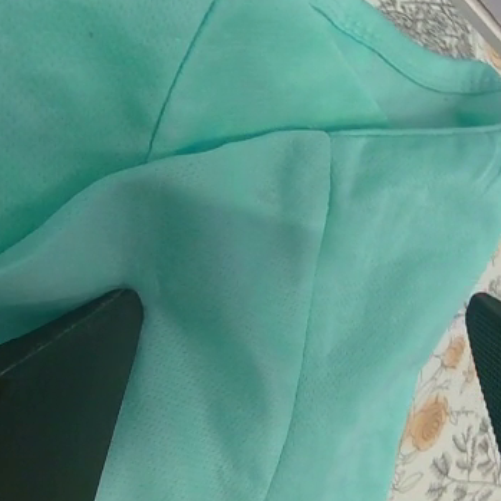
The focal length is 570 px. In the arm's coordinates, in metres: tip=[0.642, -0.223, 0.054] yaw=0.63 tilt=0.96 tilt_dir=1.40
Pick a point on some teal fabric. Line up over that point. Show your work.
Teal fabric: at (124, 85)
Where the gripper would land: (249, 282)
Gap right in the image ≈ -0.029 m
Gap up in the image ≈ 0.055 m
Image right, in the arm's axes = (cos(yaw), sin(yaw)) = (cos(0.63), sin(0.63)) = (0.808, 0.589)
Image up, in the arm's axes = (-sin(yaw), cos(yaw)) = (-0.589, 0.808)
Move = gap right · image right + gap up · image up = -0.029 · (0.808, 0.589) + 0.055 · (-0.589, 0.808) = (-0.056, 0.027) m
Goal = tip + move = (0.642, -0.223) + (-0.056, 0.027) = (0.586, -0.196) m
Distance to move = √((-0.056)² + 0.027²) = 0.062 m
Lined up before moving (within 0.02 m)? 0.062 ≥ 0.02, so no
